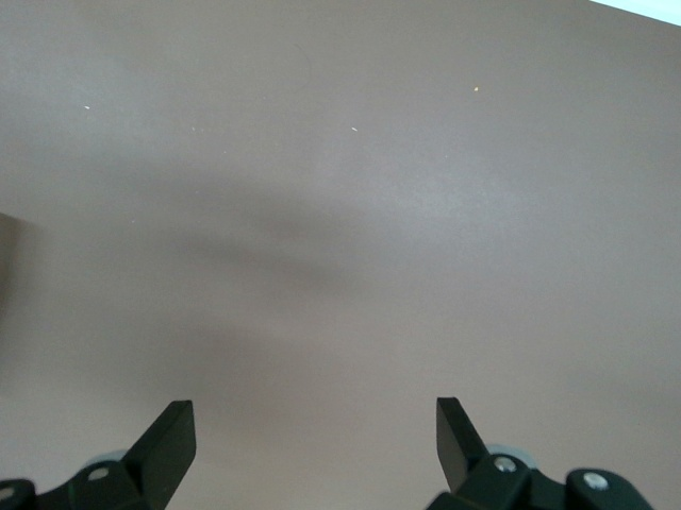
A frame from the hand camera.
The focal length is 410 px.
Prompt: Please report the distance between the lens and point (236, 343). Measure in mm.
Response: Approximately 544 millimetres.

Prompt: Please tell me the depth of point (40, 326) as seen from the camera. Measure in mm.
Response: Approximately 558 millimetres.

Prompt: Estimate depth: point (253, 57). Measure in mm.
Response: Approximately 491 millimetres.

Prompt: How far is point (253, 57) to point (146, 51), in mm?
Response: Approximately 134 millimetres.

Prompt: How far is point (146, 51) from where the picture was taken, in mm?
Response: Approximately 497 millimetres.

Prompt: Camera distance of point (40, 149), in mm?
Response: Approximately 522 millimetres.

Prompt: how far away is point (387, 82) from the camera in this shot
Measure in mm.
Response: Approximately 486 millimetres.

